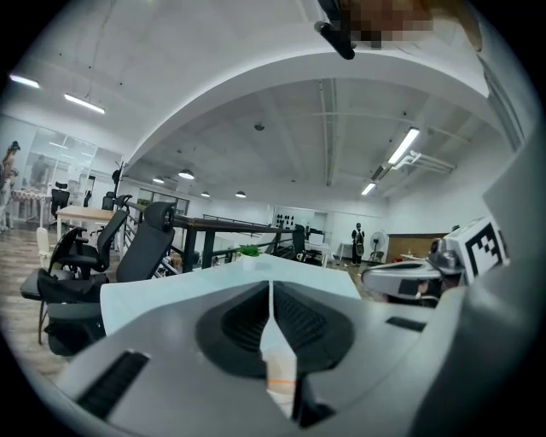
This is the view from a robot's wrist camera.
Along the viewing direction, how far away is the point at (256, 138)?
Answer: 3.42 meters
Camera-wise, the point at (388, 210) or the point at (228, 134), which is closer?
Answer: the point at (228, 134)
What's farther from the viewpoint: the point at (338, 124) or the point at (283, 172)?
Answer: the point at (283, 172)
